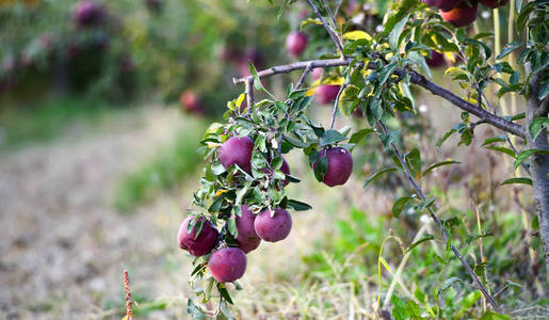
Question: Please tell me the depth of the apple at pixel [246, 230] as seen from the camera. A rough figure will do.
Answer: Roughly 1.3 metres.

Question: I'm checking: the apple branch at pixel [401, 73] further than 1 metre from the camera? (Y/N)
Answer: Y.

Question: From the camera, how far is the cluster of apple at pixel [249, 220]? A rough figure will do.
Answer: Roughly 1.3 metres.

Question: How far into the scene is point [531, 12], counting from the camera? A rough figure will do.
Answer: Roughly 1.5 metres.

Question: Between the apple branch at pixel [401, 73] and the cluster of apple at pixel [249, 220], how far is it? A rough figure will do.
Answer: Roughly 0.4 metres.

